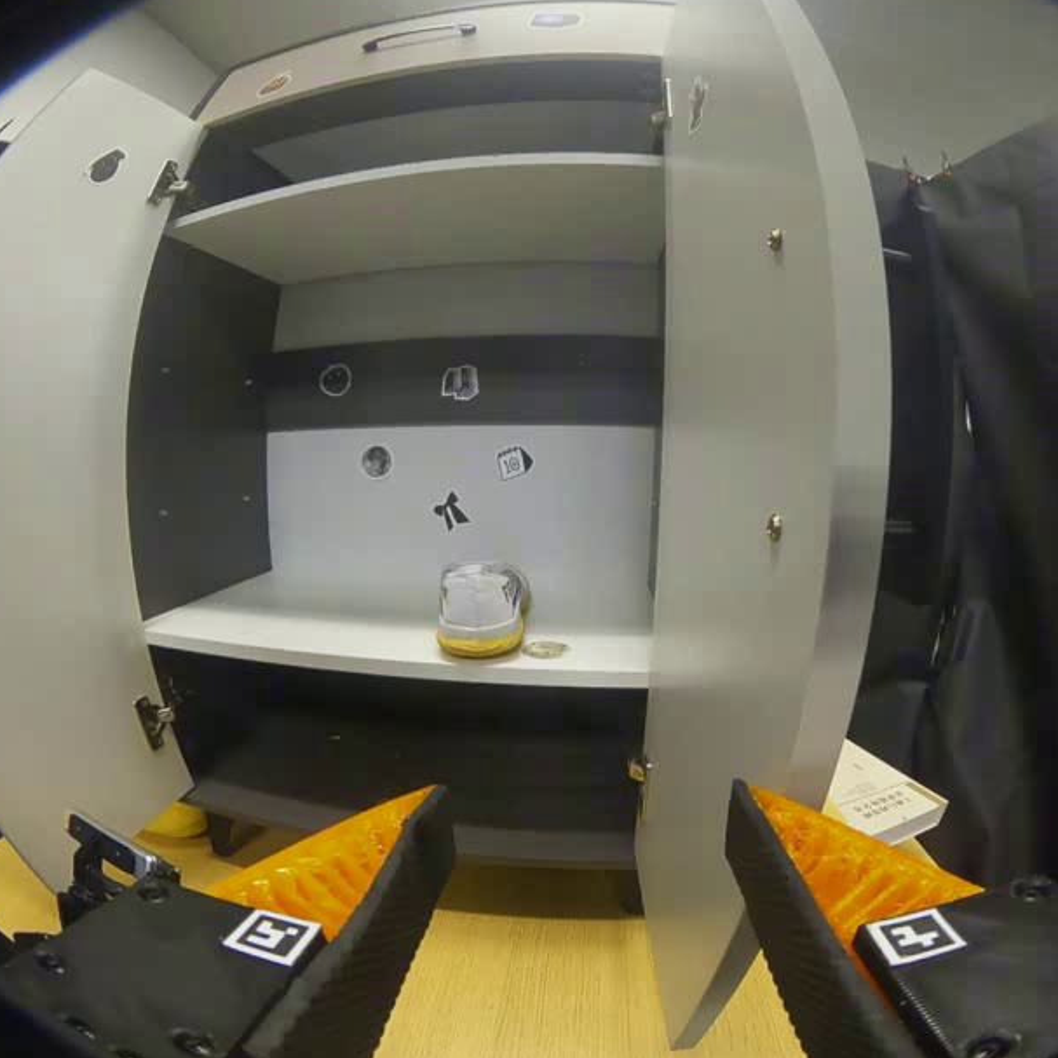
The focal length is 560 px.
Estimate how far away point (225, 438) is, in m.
0.530
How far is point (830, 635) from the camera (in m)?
0.122
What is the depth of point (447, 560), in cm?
65.9
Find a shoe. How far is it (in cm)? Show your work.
Position in the image: (487, 590)
Edges: (440, 610), (525, 610)
Size in the image = 525 - 440 = 85 px
Actual size ≈ 6.6 cm
Distance = focal length · actual size / size in the image = 560 · 6.6 / 85 = 43.5 cm
